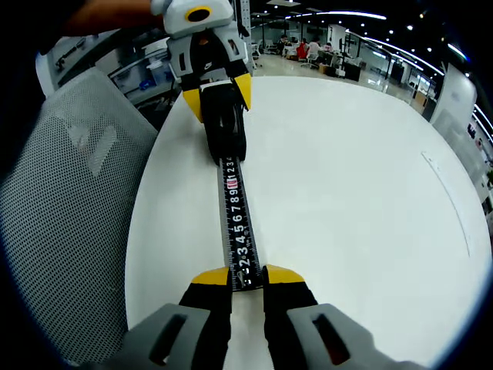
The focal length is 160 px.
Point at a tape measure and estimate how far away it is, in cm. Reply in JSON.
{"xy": [245, 267], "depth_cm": 11.6}
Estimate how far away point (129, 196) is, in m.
0.189
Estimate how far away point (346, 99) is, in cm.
34.7
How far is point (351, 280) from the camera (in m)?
0.111
